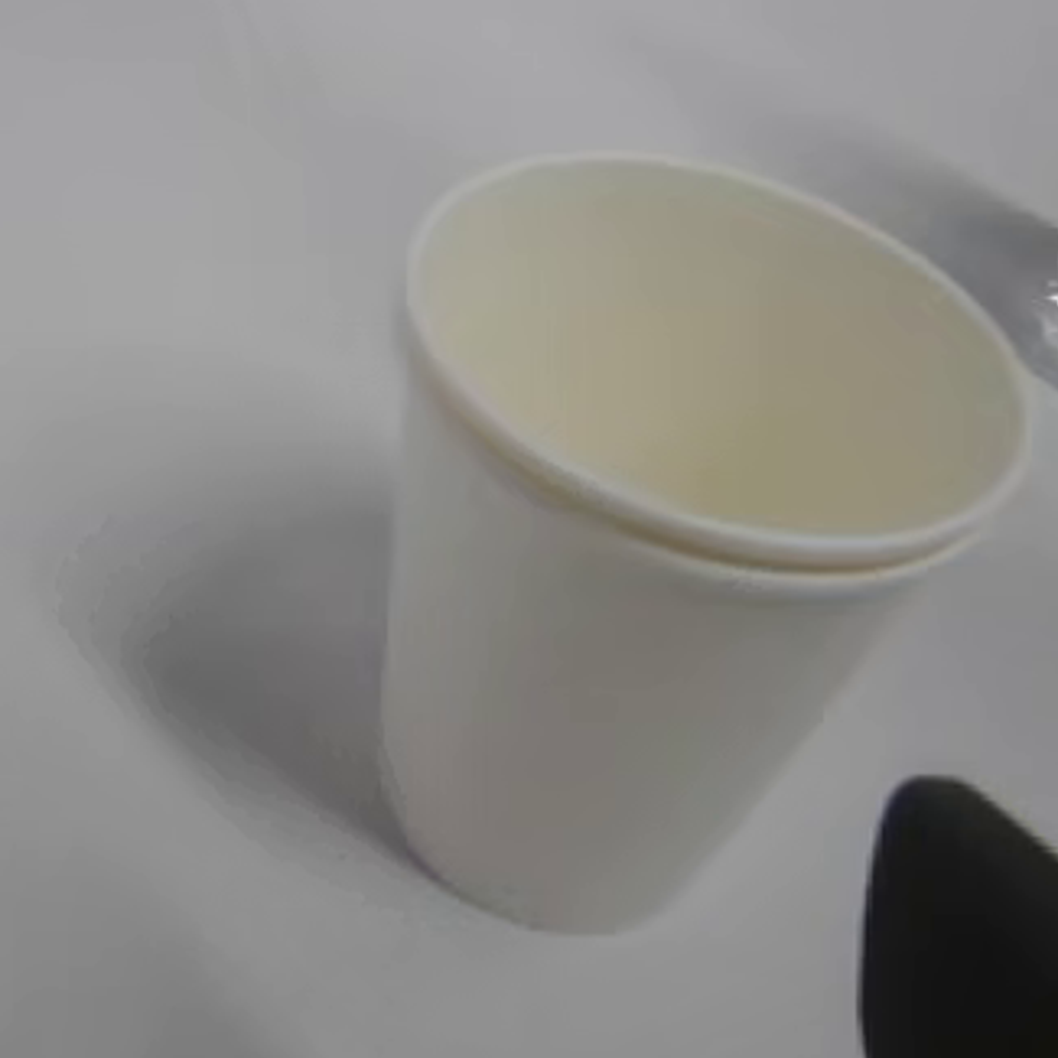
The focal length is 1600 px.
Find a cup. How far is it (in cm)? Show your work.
Position in the image: (714, 421)
Endpoints: (686, 885), (729, 173)
Size in the image = √((729 - 686)² + (885 - 173)²) = 713 px
Physical size ≈ 9.5 cm
Distance from the camera = focal length × physical size / size in the image = 1600 × 9.5 / 713 = 21.3 cm
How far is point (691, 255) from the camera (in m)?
0.21
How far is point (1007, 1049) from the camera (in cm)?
8.9
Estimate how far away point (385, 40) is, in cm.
40.5
